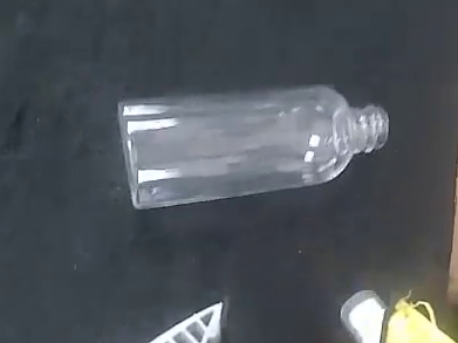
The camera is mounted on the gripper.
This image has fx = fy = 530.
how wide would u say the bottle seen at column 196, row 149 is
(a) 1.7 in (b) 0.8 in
(a)
